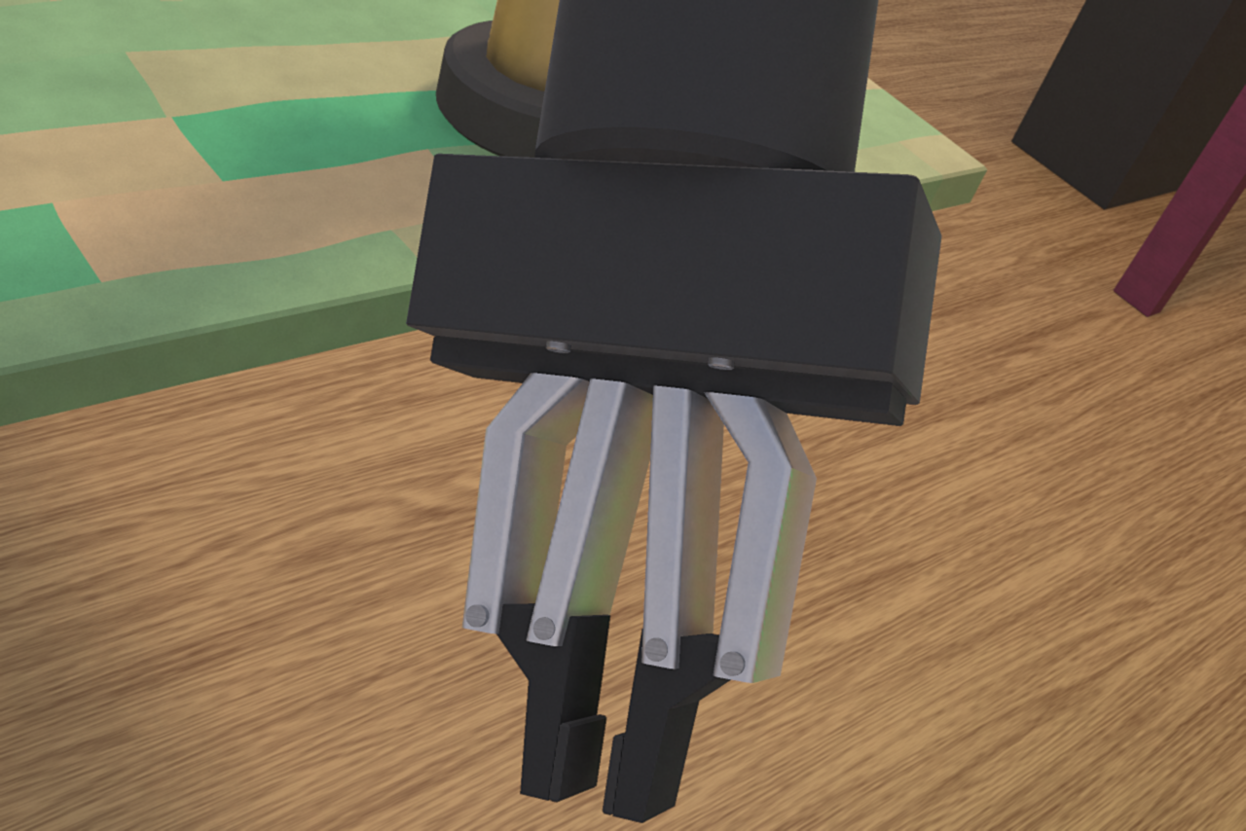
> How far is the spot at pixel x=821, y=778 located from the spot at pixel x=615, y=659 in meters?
0.29 m
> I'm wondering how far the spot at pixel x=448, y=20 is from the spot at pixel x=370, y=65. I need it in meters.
0.09 m
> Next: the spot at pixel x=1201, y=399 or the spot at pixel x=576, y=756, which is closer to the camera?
The spot at pixel x=576, y=756
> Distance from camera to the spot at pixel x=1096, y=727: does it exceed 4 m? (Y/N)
N
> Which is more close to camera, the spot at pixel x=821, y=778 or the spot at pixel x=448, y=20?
The spot at pixel x=448, y=20
